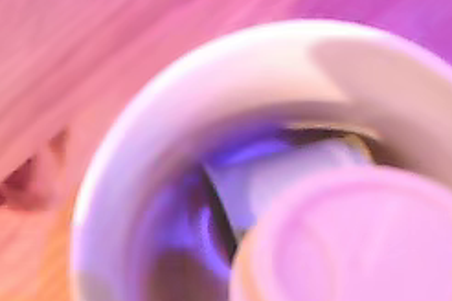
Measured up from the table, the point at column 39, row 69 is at 0 mm.
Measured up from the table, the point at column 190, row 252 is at 21 mm.
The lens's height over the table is 217 mm.
